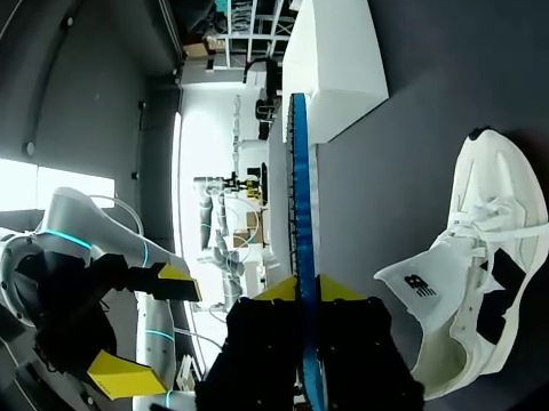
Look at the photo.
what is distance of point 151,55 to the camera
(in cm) 351.7
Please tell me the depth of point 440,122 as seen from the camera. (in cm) 25.7
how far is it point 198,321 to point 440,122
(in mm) 5682
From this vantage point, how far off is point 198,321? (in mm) 4814
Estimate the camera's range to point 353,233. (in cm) 57.2
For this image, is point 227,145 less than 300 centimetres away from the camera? nope
